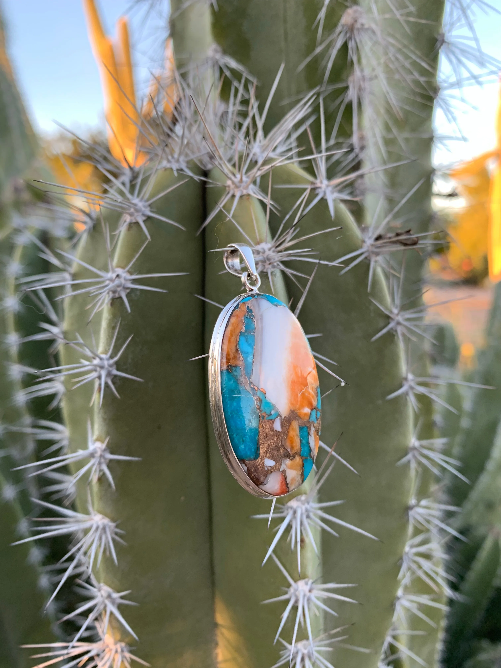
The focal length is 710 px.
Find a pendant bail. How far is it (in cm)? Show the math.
Pixel: (236, 264)
Edge pixels: (230, 244), (256, 291)
Size in the image = √((256 − 230)² + (291 − 244)²) = 54 px
Physical size ≈ 1.1 cm
Depth = focal length × physical size / size in the image = 710 × 1.1 / 54 = 14.5 cm
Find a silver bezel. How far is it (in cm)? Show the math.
Pixel: (218, 401)
Edge pixels: (224, 306), (250, 493)
Size in the image = √((250 − 224)² + (493 − 306)²) = 189 px
Physical size ≈ 3.8 cm
Depth = focal length × physical size / size in the image = 710 × 3.8 / 189 = 14.3 cm
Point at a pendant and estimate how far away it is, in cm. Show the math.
Pixel: (262, 388)
Edge pixels: (240, 244), (276, 494)
Size in the image = √((276 − 240)² + (494 − 244)²) = 253 px
Physical size ≈ 5.1 cm
Depth = focal length × physical size / size in the image = 710 × 5.1 / 253 = 14.3 cm
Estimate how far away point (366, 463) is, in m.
0.174
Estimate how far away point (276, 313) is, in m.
0.146
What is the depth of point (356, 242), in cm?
16.6
